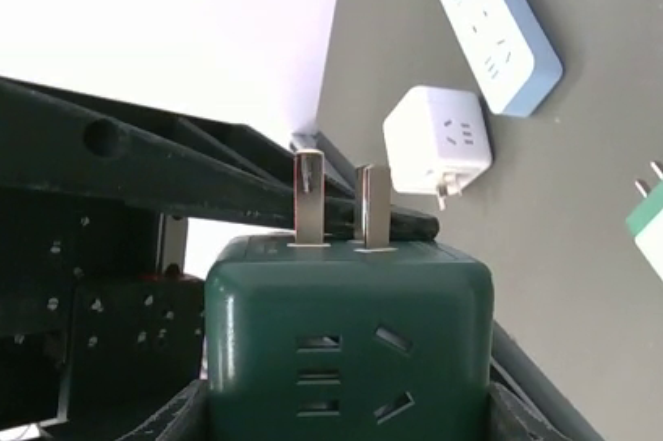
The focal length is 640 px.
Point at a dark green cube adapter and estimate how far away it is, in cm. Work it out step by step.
Position in the image: (350, 346)
Endpoints: (209, 345), (490, 345)
Span in pixels = 490 − 209 = 281 px
Real span ≈ 5.4 cm
Distance = focal length × real span ÷ span in pixels = 640 × 5.4 ÷ 281 = 12.3 cm
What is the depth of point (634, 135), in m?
0.337
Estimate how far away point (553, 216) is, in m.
0.397
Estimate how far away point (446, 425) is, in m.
0.124
